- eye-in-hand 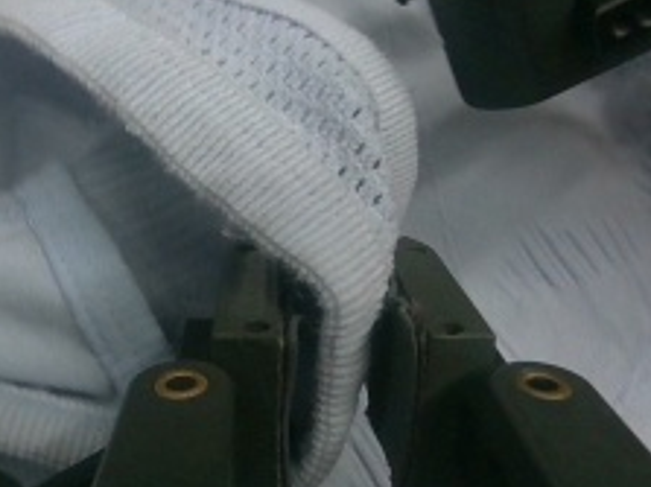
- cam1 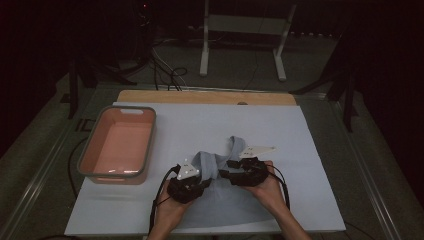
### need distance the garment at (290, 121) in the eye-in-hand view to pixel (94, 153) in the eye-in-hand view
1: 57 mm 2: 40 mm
2

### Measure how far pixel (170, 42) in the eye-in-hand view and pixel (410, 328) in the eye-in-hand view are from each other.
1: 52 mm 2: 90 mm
1

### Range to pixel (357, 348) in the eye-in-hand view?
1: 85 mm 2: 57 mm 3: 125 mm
1

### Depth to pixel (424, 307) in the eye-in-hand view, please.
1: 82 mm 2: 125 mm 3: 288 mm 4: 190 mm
1

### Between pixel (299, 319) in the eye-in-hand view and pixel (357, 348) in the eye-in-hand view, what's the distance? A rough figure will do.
9 mm.

